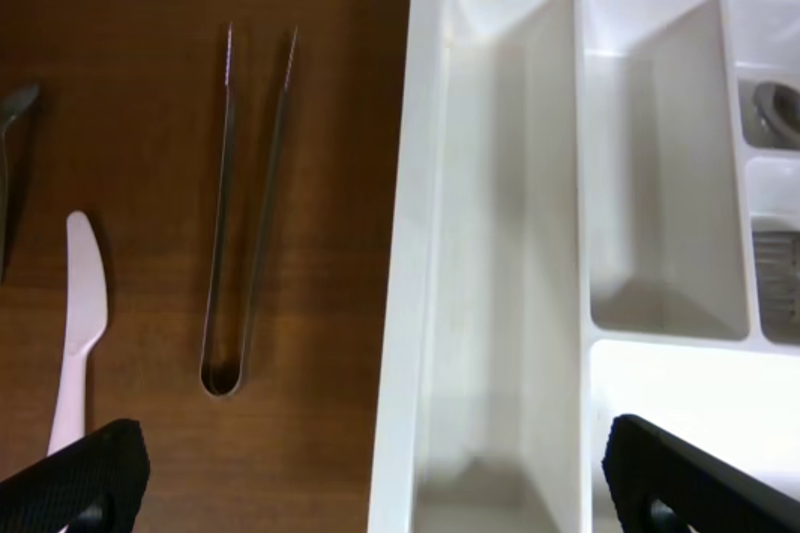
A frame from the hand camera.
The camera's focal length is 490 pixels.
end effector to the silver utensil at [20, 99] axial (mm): 243
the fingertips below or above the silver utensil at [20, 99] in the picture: below
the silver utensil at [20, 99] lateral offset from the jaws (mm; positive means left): +222
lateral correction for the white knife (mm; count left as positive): +161
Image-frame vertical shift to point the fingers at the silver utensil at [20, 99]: up
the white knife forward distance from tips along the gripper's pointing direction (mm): 156
